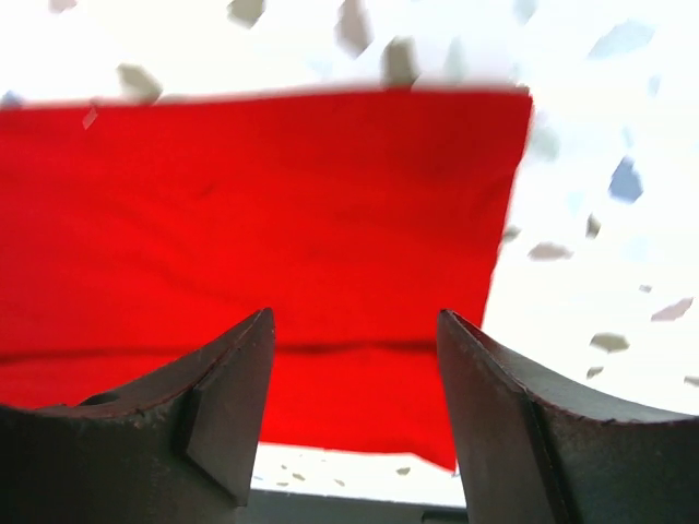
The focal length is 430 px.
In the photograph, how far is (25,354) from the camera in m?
0.34

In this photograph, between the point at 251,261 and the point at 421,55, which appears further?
the point at 251,261

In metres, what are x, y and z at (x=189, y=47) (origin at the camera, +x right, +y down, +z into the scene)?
(-0.067, -0.088, 0.169)

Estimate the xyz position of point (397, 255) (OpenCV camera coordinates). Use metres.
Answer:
(0.019, -0.006, 0.216)

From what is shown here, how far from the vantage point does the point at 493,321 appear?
0.780 feet

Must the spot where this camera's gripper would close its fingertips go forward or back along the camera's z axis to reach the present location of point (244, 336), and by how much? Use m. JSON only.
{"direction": "back", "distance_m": 0.036}

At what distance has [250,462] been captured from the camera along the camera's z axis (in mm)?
116

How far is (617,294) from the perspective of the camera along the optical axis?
8.30 inches

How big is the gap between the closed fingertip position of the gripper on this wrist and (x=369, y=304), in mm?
89

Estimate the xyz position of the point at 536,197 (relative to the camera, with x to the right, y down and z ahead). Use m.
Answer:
(0.077, -0.031, 0.185)

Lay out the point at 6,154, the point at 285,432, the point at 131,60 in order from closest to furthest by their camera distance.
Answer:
the point at 131,60 < the point at 6,154 < the point at 285,432

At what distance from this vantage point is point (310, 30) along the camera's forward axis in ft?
0.52

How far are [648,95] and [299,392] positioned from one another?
0.854ft

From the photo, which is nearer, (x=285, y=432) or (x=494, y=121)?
(x=494, y=121)

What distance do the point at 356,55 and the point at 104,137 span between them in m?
0.12

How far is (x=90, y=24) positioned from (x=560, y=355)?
0.28m

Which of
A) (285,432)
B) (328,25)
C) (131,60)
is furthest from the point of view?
(285,432)

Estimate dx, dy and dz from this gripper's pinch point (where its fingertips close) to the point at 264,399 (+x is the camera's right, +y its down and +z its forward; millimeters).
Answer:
(-27, 22, -17)

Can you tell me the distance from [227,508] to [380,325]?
15.9 centimetres

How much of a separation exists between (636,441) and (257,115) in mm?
175

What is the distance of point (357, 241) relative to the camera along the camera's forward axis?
213 mm

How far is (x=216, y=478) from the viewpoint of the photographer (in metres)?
0.09

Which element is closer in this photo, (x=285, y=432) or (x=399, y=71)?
(x=399, y=71)

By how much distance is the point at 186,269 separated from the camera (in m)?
0.24

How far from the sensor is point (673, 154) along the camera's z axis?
0.537 feet

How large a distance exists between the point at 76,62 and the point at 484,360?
203 mm

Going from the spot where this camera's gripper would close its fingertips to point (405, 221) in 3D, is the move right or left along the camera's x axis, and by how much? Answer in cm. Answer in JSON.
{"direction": "right", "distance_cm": 2.4}
